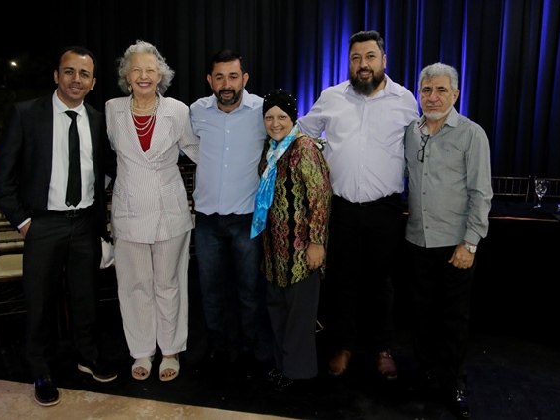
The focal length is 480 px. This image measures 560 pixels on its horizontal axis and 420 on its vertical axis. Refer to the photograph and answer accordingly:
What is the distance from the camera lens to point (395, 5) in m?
6.54

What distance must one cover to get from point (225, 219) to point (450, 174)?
1.07 meters

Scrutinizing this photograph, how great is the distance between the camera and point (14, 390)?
7.85 feet

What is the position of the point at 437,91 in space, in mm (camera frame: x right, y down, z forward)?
(700, -525, 2163)

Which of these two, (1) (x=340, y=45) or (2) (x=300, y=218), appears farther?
(1) (x=340, y=45)

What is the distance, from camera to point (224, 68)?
90.2 inches

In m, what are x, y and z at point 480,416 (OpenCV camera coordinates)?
(0.91, 0.94, 2.21)

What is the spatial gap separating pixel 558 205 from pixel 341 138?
75.4 inches

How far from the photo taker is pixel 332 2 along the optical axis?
681 cm

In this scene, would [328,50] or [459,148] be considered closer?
[459,148]

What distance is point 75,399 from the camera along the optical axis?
90.7 inches

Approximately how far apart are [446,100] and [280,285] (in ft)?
3.68

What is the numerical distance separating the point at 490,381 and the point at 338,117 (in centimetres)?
158

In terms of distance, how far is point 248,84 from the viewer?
281 inches

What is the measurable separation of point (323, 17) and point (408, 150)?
202 inches

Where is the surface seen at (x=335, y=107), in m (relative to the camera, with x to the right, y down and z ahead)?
(0.28, -0.52, 2.48)

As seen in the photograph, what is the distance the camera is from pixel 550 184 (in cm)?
603

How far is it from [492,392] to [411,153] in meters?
1.25

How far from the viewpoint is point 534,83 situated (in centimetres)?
621

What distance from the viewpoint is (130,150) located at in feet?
7.57

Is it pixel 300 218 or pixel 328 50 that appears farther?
pixel 328 50
